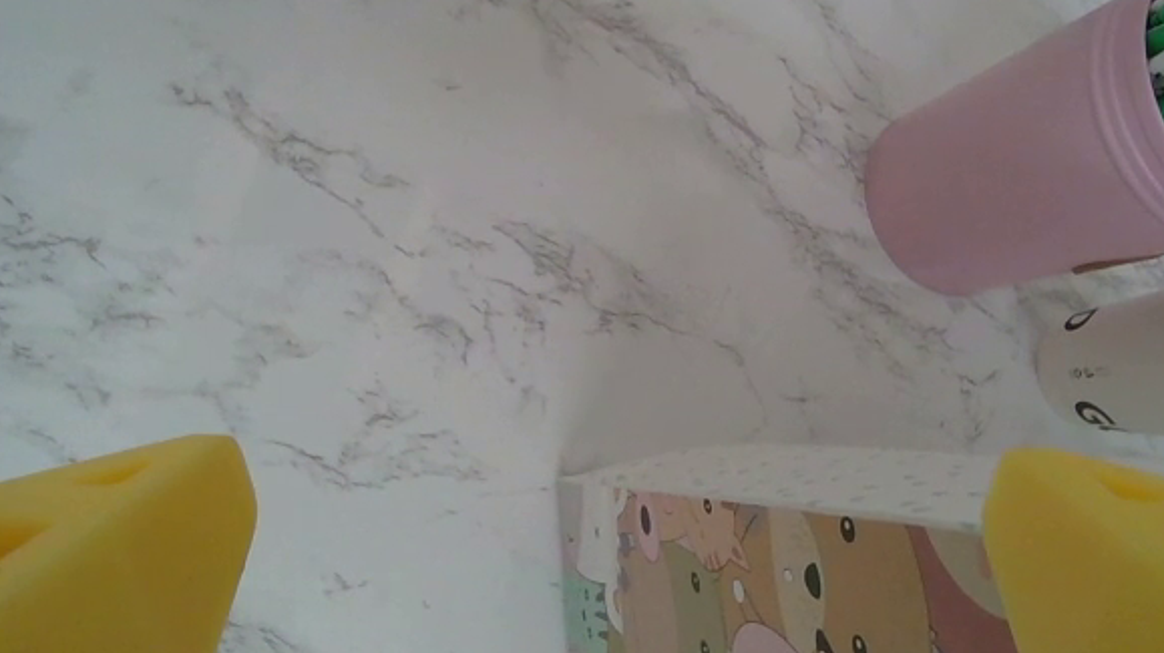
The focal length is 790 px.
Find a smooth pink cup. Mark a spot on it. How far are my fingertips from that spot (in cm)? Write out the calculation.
Where the fingertips would meet: pixel (620, 486), depth ≈ 9.5 cm
Smooth pink cup: pixel (1038, 171), depth ≈ 32.7 cm
Ahead = object depth - fingertip depth = 32.7 - 9.5 = 23.2 cm
Right of the fingertips ≈ 17.8 cm
Down from the fingertips ≈ -5.9 cm
Straight-line distance = √(ahead² + right² + down²) = √(23.2² + 17.8² + (-5.9)²) = 29.8 cm
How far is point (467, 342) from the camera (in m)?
0.33
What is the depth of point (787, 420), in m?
0.37
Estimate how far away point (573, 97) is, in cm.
37.2
